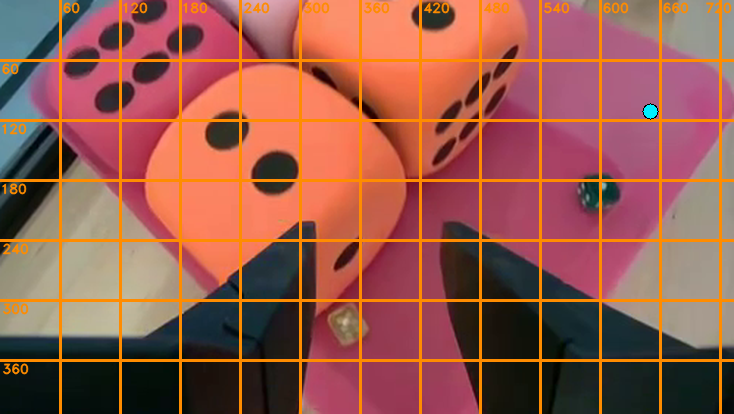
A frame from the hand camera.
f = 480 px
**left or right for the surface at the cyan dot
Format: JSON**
{"estimate": "right"}

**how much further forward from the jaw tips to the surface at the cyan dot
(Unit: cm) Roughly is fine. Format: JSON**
{"estimate_cm": 14}

